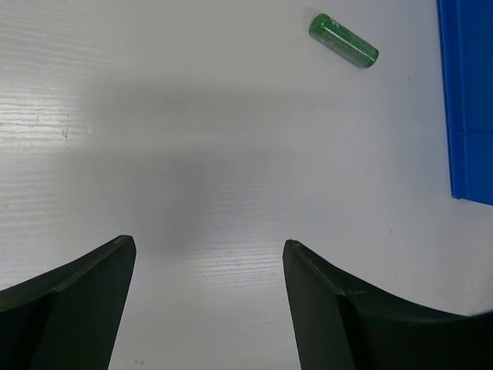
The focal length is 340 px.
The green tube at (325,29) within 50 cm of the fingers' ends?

yes

